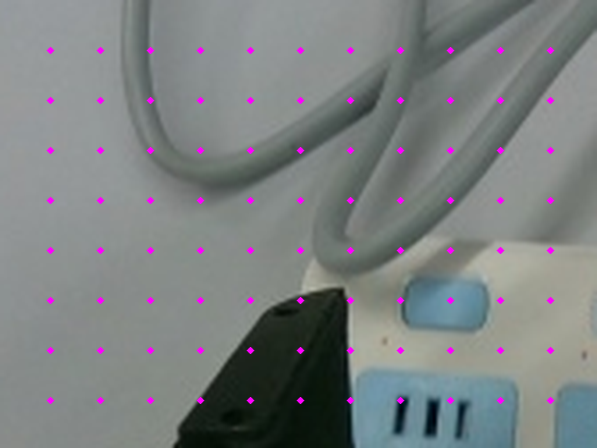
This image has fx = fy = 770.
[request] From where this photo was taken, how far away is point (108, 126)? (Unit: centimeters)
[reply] ~24.4 centimetres
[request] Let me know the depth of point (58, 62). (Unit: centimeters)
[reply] ~25.9 centimetres
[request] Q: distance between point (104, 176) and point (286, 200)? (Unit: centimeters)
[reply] ~5.3 centimetres
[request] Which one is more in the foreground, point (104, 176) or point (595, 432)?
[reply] Point (595, 432)
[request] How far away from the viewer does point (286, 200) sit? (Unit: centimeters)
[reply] ~21.9 centimetres
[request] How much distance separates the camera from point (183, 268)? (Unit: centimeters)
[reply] ~21.8 centimetres
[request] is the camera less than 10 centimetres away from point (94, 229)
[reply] Nope
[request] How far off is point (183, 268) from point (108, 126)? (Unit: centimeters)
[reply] ~5.3 centimetres
